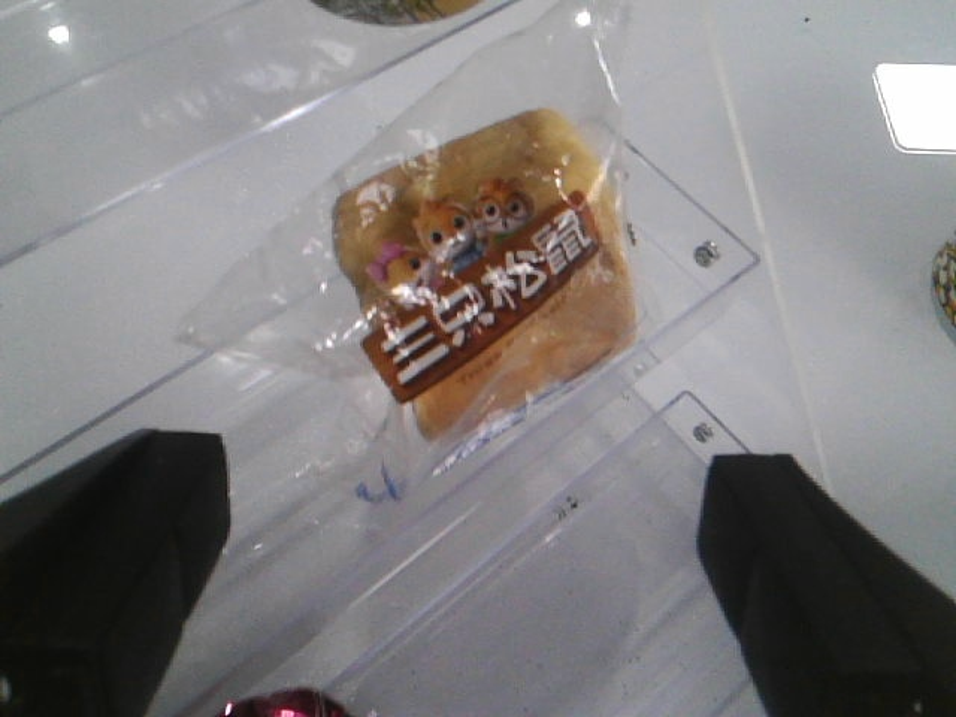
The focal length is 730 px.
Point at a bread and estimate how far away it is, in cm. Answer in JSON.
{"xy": [423, 230], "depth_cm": 17.0}
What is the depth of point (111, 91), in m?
0.44
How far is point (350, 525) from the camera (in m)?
0.31
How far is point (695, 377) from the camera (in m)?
0.35
